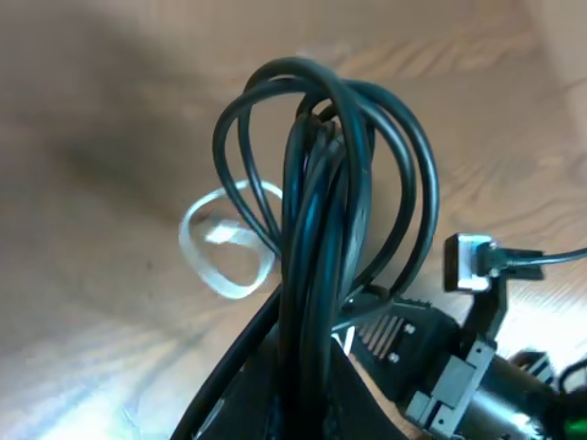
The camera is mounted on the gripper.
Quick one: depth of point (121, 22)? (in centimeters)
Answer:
34.6
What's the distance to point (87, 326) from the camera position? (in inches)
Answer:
11.4
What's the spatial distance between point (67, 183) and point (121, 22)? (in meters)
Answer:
0.153
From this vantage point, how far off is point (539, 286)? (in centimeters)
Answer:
55.1
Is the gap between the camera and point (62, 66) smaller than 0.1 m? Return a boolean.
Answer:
False
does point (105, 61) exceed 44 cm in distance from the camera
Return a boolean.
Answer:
False
